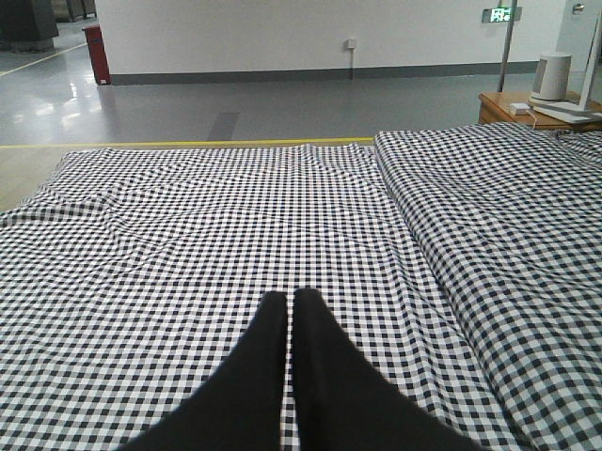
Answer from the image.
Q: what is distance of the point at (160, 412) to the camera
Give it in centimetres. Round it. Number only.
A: 62
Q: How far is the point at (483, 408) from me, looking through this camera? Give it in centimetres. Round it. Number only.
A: 61
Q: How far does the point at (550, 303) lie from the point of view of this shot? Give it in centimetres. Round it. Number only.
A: 67
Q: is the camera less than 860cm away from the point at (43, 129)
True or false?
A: True
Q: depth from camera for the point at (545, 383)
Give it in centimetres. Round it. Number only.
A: 56
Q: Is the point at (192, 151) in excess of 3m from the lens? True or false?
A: False
